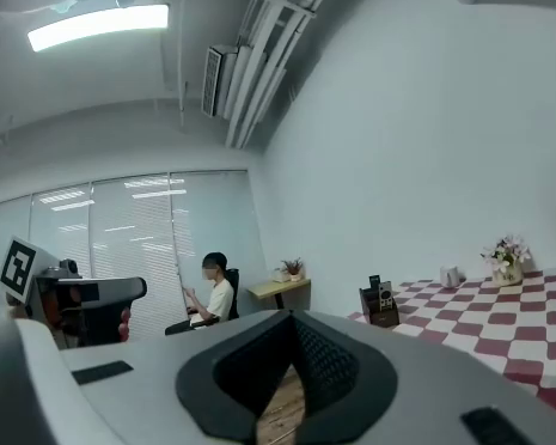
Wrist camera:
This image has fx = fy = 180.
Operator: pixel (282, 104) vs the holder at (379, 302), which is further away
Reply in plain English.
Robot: Of the pair pixel (282, 104) and the holder at (379, 302), the one farther out is pixel (282, 104).
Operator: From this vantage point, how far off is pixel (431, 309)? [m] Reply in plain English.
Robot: The depth of pixel (431, 309) is 0.509m.
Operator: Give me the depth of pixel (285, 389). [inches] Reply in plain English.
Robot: The distance from the camera to pixel (285, 389) is 44.0in.
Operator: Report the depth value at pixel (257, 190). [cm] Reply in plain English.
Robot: Pixel (257, 190) lies at roughly 258.6cm from the camera.
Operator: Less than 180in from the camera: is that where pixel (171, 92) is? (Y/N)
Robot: Y.
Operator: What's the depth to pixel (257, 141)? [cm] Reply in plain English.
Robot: The estimated depth of pixel (257, 141) from the camera is 274.9cm.
